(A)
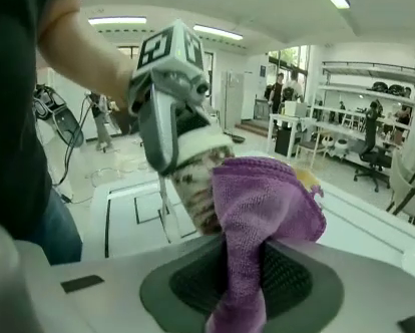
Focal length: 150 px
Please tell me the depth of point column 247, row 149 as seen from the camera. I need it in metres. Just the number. 3.44
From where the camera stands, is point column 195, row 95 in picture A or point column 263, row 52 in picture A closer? point column 195, row 95 in picture A
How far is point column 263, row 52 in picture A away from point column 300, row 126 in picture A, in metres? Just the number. 3.58
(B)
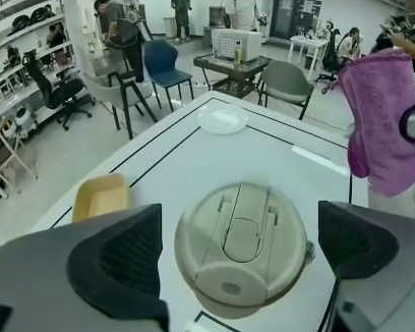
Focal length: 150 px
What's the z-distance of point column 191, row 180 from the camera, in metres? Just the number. 0.37
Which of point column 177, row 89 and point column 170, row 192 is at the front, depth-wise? point column 170, row 192
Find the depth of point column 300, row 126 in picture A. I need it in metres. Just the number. 2.47
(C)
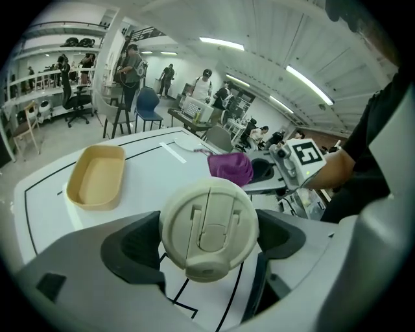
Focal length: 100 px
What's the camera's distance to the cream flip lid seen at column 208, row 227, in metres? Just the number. 0.08
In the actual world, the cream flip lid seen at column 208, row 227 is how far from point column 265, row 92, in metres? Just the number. 6.14
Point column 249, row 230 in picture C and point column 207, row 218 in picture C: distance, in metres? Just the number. 0.04
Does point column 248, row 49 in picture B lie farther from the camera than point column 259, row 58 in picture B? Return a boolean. false
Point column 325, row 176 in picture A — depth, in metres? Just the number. 2.06
